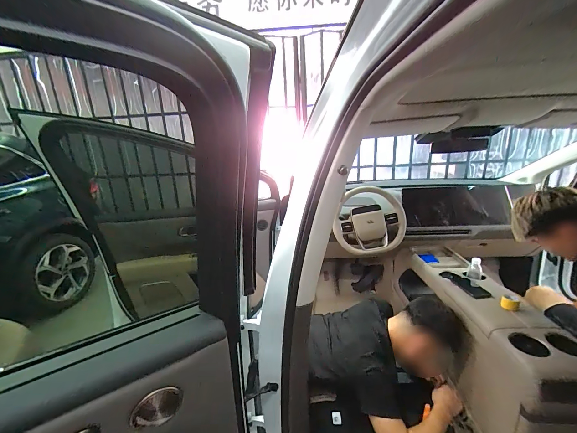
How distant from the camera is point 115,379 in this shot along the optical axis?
446 millimetres

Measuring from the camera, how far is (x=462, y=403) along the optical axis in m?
1.026

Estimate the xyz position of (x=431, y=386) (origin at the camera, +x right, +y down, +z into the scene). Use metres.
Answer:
(0.597, 0.709, 1.113)

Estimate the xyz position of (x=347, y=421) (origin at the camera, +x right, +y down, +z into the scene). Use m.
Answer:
(0.238, 0.821, 1.071)

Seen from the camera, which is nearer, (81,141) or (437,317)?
(437,317)

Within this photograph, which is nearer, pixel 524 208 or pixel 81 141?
pixel 524 208

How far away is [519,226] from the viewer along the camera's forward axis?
3.385 feet

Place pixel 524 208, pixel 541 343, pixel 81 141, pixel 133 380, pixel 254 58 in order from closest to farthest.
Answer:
1. pixel 254 58
2. pixel 133 380
3. pixel 541 343
4. pixel 524 208
5. pixel 81 141

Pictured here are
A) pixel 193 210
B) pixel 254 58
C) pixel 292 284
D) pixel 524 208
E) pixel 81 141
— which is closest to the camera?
pixel 254 58

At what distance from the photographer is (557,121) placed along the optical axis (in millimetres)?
1015

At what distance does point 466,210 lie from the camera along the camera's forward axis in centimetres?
205.8

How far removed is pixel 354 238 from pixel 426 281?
0.430 meters

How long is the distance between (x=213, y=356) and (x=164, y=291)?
1118 millimetres

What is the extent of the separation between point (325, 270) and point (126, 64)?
2002 mm

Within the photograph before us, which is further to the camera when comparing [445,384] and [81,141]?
[81,141]

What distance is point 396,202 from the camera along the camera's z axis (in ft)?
4.531

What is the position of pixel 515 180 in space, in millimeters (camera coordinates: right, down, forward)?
(1504, -237, 1769)

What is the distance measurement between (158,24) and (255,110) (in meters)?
0.337

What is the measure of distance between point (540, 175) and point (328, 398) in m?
1.776

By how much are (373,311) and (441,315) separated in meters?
0.290

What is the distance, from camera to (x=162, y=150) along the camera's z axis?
4.287 ft

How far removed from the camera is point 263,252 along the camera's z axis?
68.32 inches

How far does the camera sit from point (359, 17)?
1.165 feet
